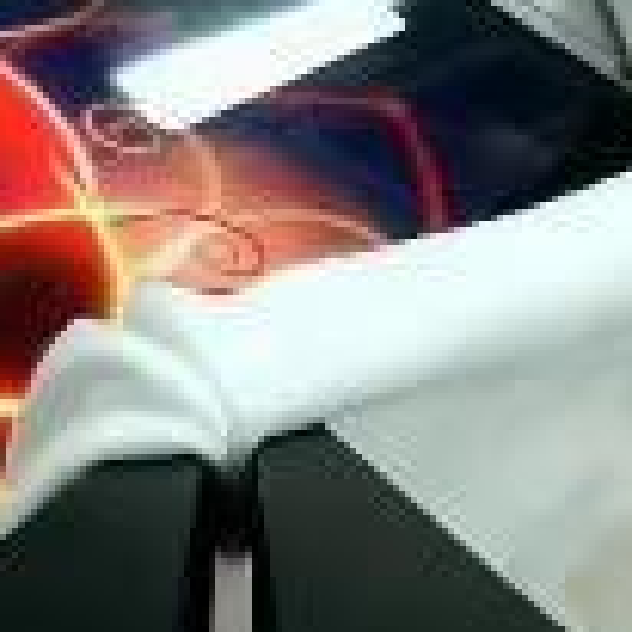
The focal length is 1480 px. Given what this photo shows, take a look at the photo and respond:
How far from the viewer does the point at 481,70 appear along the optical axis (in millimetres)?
1282

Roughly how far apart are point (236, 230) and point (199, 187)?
5.2 cm

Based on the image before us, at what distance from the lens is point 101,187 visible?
107.6 cm

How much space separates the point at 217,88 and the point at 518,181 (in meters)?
0.253

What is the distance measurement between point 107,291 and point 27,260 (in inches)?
2.39

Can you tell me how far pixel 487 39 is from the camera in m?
1.322

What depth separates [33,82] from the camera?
1.152 metres

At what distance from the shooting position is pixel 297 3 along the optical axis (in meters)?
1.310

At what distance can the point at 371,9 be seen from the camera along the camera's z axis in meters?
1.326

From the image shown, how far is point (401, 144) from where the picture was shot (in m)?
1.184

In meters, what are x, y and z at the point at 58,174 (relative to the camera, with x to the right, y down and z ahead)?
(-0.190, -0.104, 1.077)

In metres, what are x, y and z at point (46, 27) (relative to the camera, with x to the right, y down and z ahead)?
(-0.226, -0.242, 1.212)

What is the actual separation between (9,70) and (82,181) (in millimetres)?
145

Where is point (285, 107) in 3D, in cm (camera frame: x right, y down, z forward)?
(-2.5, -17.0, 119.1)

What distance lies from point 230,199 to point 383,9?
32.9 centimetres

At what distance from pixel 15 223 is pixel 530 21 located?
1.851 feet

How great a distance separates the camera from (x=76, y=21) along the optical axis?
4.021ft

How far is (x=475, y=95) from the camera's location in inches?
49.40
